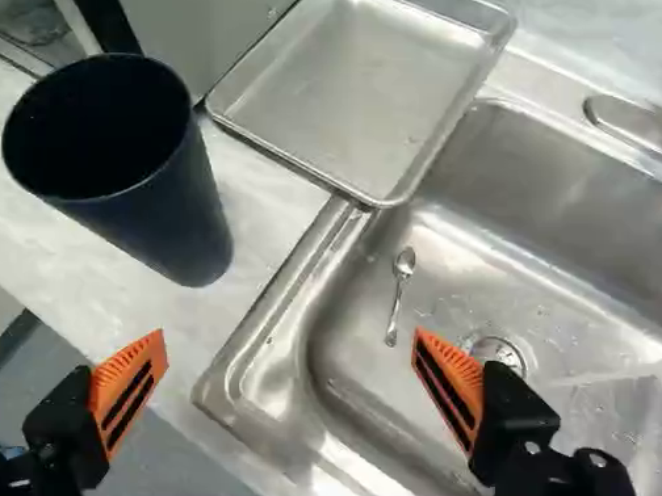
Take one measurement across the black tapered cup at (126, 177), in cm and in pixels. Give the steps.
Real span ≈ 8.4 cm
Endpoints: (94, 230), (183, 86)
Span in pixels = √((183 - 94)² + (230 - 86)²) = 169 px
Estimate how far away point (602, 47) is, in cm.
33.6
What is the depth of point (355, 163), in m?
0.303
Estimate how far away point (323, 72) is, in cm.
34.9
